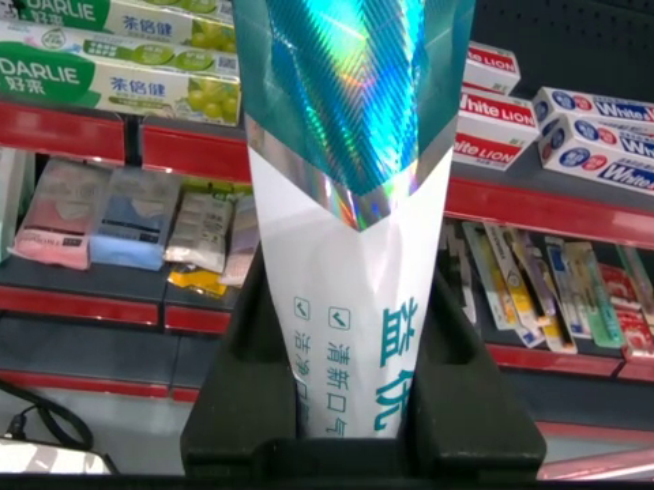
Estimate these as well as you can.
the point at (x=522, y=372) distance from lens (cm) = 120.3
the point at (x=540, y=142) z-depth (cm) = 47.3
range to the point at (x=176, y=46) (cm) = 35.6
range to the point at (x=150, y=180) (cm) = 78.7
